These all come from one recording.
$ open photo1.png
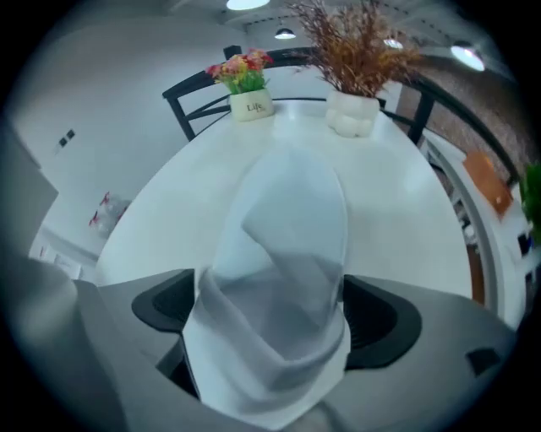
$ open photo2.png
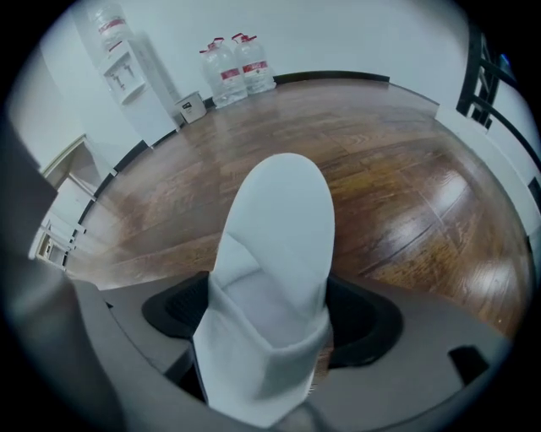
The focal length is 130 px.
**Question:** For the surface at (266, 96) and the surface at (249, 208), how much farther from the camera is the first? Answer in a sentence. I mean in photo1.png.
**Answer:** How much farther the surface at (266, 96) is than the surface at (249, 208) from the camera: 0.167 metres.

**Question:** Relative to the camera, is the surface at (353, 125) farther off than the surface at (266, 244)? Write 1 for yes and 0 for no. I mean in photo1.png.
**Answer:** 1

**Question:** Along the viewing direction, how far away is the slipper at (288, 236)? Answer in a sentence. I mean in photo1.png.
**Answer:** In camera coordinates, the slipper at (288, 236) has a depth of 0.110 metres.

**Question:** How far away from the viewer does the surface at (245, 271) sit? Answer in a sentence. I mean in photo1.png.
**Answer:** Measured from the camera, the surface at (245, 271) is 0.100 metres away.

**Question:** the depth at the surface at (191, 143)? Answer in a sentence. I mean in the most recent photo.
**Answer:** The z-distance from the camera to the surface at (191, 143) is 0.442 metres.

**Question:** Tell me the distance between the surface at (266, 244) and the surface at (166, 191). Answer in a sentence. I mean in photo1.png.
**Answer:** distance from the surface at (266, 244) to the surface at (166, 191) is roughly 0.223 metres

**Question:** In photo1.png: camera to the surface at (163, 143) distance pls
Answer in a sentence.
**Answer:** The estimated depth of the surface at (163, 143) from the camera is 1.638 metres.

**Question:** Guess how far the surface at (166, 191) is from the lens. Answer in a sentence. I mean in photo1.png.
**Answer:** The distance between the lens and the surface at (166, 191) is 0.200 metres.

